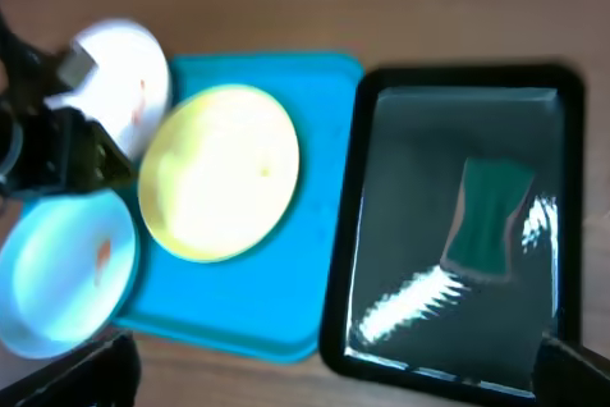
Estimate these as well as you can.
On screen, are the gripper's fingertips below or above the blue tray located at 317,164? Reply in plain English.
The gripper's fingertips appear below the blue tray located at 317,164 in the 2D image.
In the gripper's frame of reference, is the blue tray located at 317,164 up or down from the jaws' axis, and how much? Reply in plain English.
Shift 0.069 m down.
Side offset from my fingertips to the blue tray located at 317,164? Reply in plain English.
About 0.018 m to the left, I think.
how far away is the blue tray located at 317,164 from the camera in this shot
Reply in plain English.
0.418 m or so.
